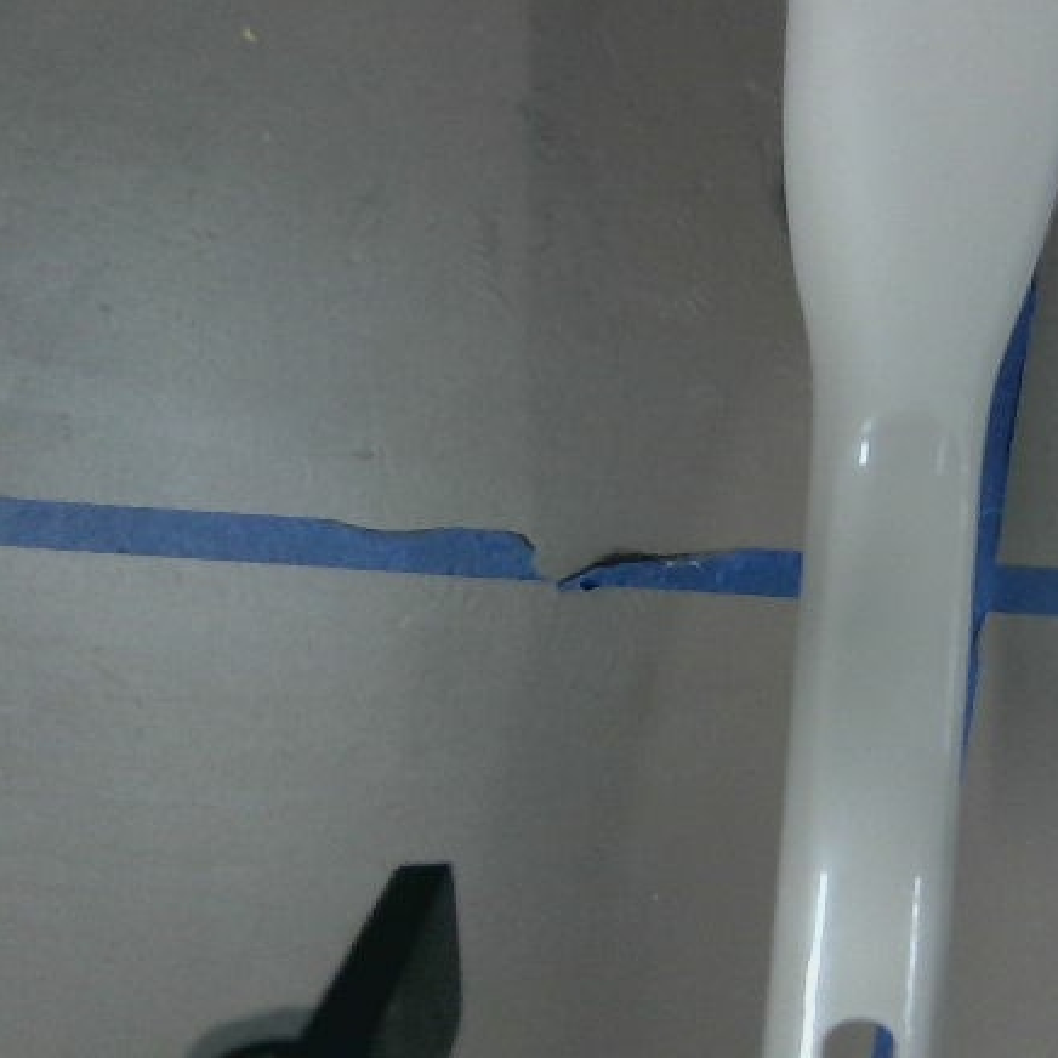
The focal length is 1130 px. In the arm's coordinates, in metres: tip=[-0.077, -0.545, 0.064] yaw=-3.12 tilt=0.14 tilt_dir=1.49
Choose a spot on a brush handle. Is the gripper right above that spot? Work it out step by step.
Brush handle: pixel (942, 8)
Going straight down, the gripper lands at: (786, 885)
Offset right in the picture ~ 0.021 m
Offset up in the picture ~ 0.117 m
Picture right, in the arm's axes = (cos(yaw), sin(yaw)) = (cos(-3.12), sin(-3.12)) = (-1.000, -0.022)
Picture up, in the arm's axes = (-sin(yaw), cos(yaw)) = (0.022, -1.000)
Move = offset right * picture right + offset up * picture up = 0.021 * (-1.000, -0.022) + 0.117 * (0.022, -1.000) = (-0.018, -0.117) m
Target = tip + move = (-0.077, -0.545) + (-0.018, -0.117) = (-0.095, -0.662) m
Distance to move = sqrt((-0.018)**2 + (-0.117)**2) = 0.118 m
Lined up (within 0.02 m)? 0.118 >= 0.02, so no
